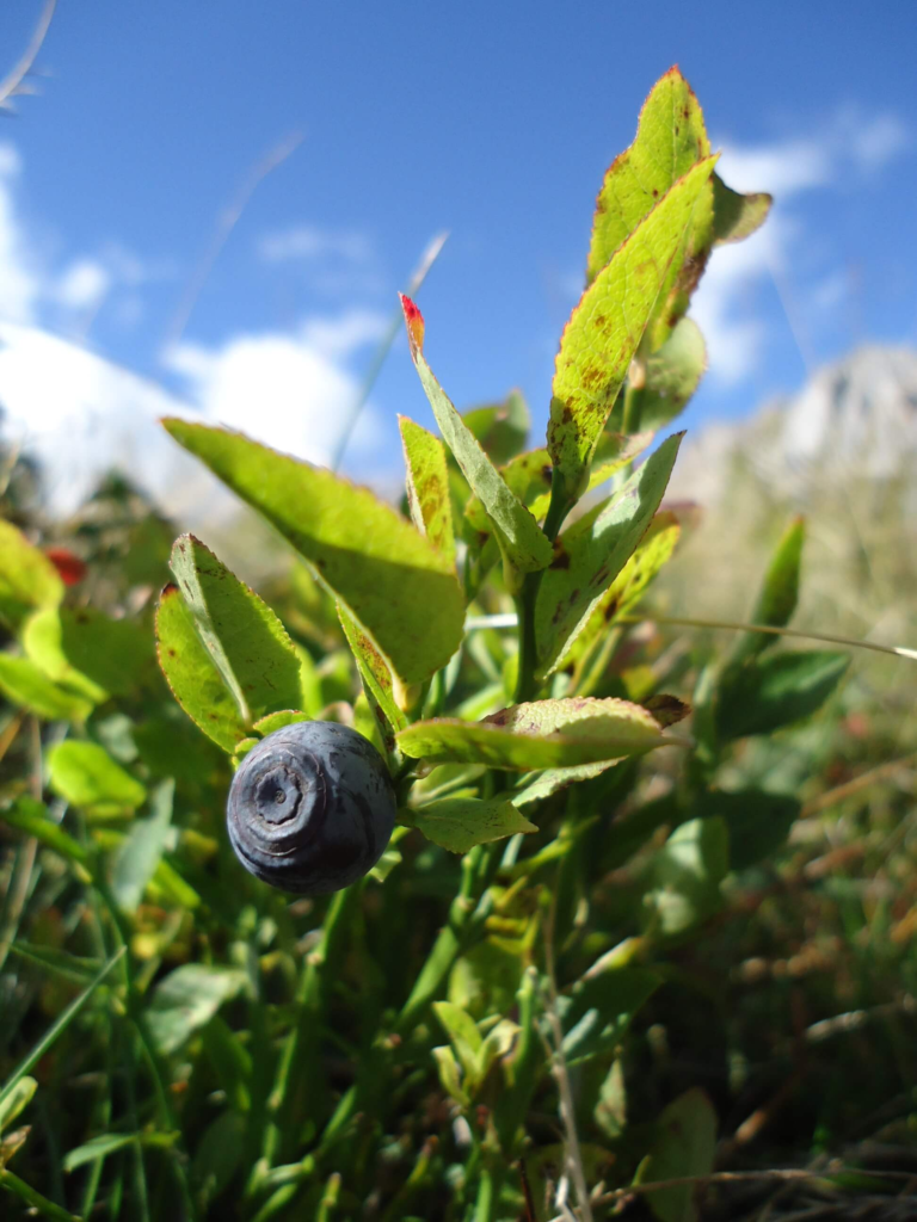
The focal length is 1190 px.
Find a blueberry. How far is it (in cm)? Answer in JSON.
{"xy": [311, 808], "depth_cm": 5.6}
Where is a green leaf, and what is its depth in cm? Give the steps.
Pixel: (614, 328)
Edges: (555, 466), (709, 158)
Size in pixels = √((709 - 555)² + (466 - 158)²) = 344 px
Real size ≈ 1.7 cm
Distance from the camera = focal length × real size / size in pixels = 1190 × 1.7 / 344 = 5.9 cm
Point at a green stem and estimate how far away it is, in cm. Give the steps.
Pixel: (306, 1029)
Edges: (269, 1166), (348, 887)
Size in pixels = √((348 - 269)² + (1166 - 887)²) = 290 px
Real size ≈ 2.0 cm
Distance from the camera = focal length × real size / size in pixels = 1190 × 2.0 / 290 = 8.2 cm
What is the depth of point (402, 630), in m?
0.06
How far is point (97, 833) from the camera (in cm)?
10.5
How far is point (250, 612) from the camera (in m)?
0.06
